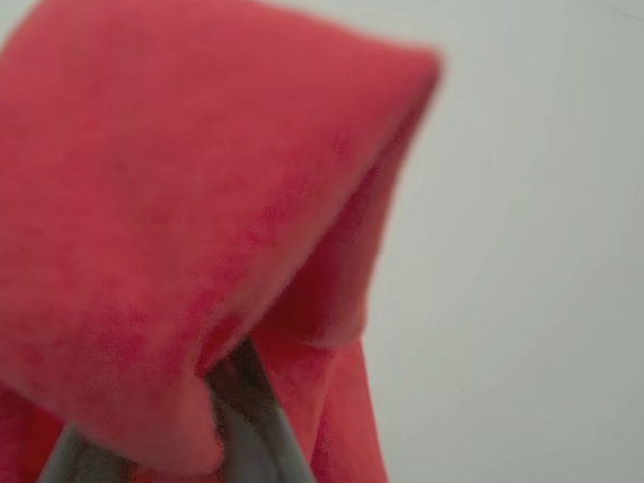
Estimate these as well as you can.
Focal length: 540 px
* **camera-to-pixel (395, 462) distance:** 54 cm.
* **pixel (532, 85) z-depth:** 49 cm.
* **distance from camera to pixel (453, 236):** 51 cm.
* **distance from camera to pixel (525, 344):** 54 cm.
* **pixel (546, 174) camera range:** 51 cm.
